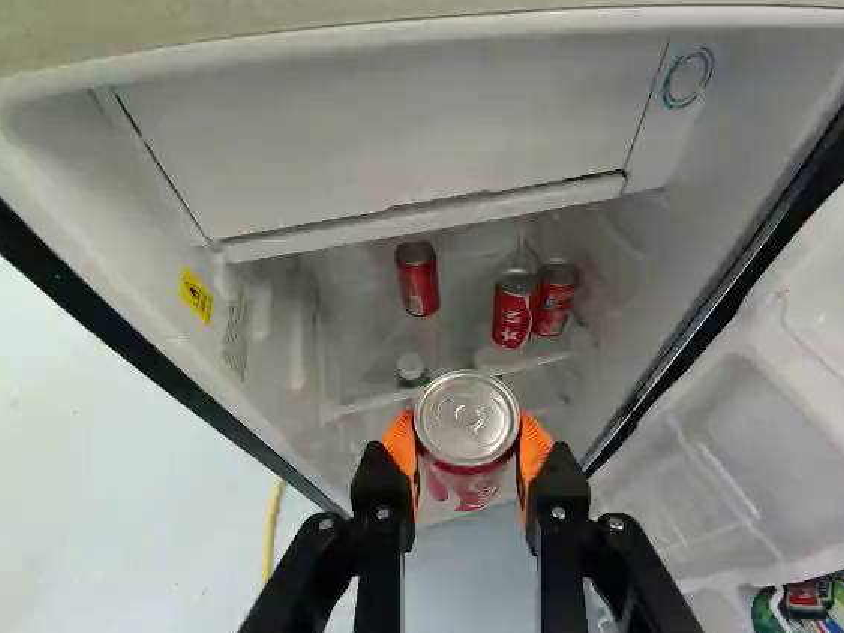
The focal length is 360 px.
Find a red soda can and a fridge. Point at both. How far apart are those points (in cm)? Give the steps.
Red soda can: pixel (516, 284), depth ≈ 45.1 cm
Fridge: pixel (209, 186), depth ≈ 22.0 cm
Offset in the image plane ≈ 22.1 cm
Depth offset = 45.1 - 22.0 = 23.1 cm
Distance = sqrt(offset in the image plane^2 + depth offset^2) = sqrt(22.1^2 + 23.1^2) = 32.0 cm
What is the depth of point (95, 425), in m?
0.868
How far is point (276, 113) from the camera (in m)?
0.196
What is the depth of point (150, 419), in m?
0.882
